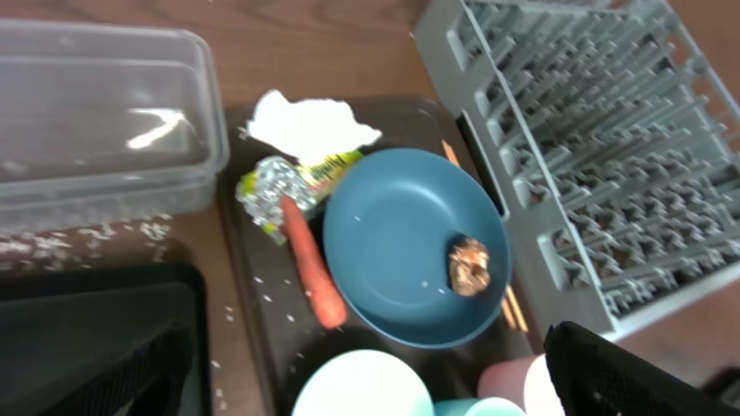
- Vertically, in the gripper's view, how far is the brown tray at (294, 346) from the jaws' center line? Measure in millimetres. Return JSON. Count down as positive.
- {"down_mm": 186}
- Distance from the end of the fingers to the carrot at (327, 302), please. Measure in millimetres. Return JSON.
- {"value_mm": 243}
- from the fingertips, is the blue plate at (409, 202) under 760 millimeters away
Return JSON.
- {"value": true}
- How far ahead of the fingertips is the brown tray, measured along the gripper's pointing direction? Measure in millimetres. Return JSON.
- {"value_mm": 176}
